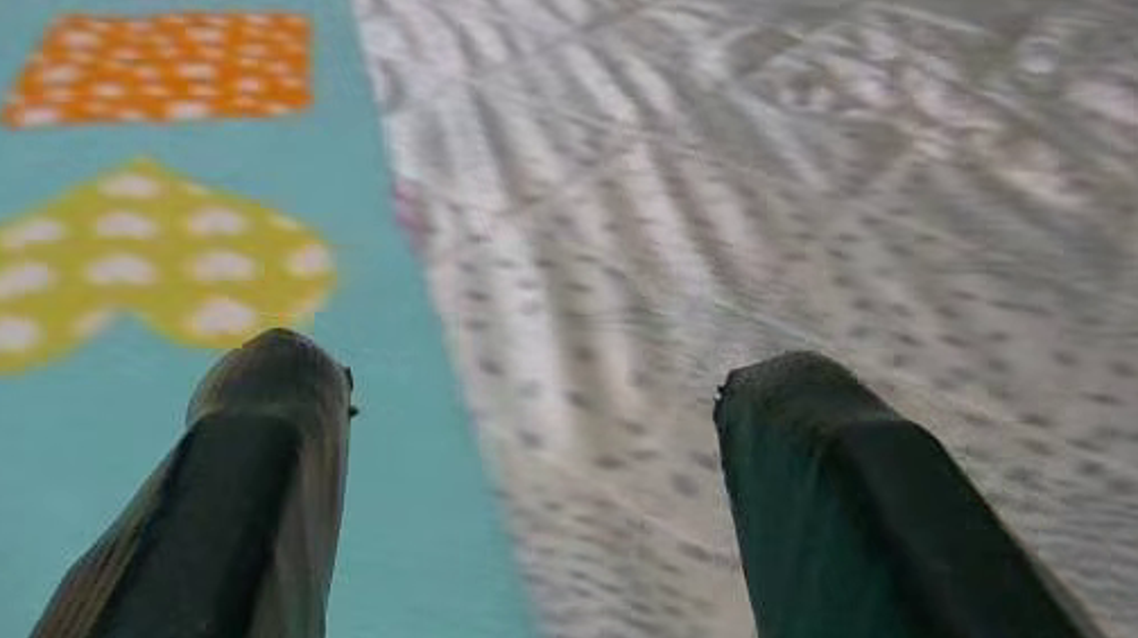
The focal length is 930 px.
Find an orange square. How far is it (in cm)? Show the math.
Pixel: (175, 66)
Endpoints: (21, 73), (308, 61)
Apparent size = sqrt((308 - 21)^2 + (73 - 61)^2) = 287 px
Real size ≈ 13.4 cm
Depth = focal length * real size / apparent size = 930 * 13.4 / 287 = 43.4 cm
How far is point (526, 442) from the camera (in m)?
0.260
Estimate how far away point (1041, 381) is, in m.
0.297
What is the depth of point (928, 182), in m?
0.407
